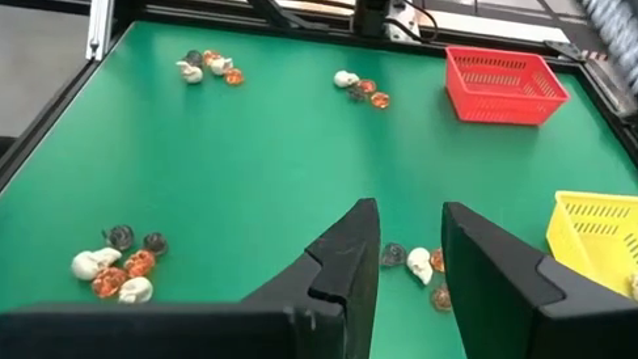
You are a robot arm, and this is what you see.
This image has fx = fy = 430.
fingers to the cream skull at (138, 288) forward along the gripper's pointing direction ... 170 millimetres
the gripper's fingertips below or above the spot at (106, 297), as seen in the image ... above
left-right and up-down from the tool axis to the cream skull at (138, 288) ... 191 millimetres left, 162 millimetres down
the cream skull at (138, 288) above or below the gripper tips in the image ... below
